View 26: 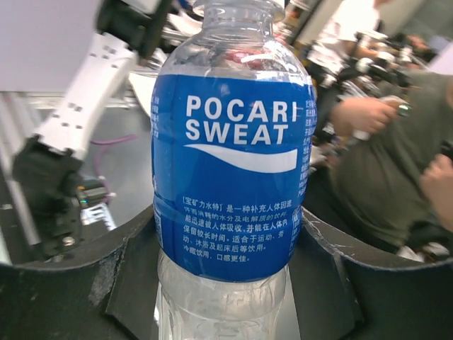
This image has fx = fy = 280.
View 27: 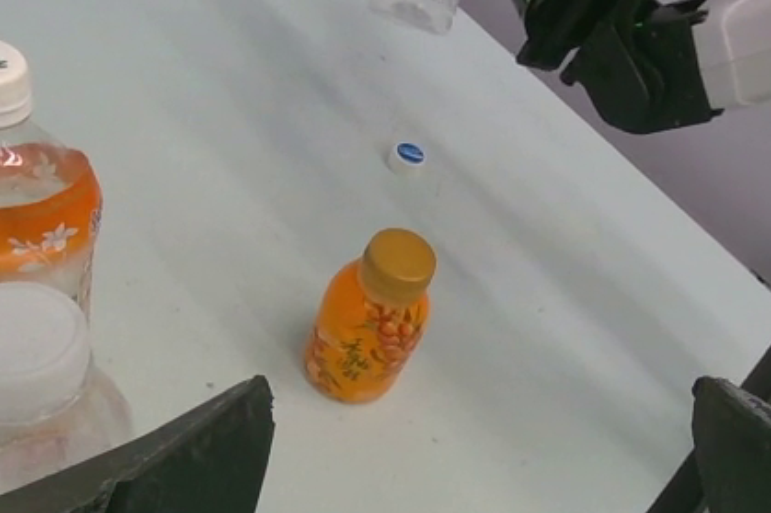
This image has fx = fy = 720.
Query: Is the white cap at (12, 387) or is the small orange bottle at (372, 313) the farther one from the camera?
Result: The small orange bottle is further away.
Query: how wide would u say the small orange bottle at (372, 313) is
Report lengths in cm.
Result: 6.2 cm or so.
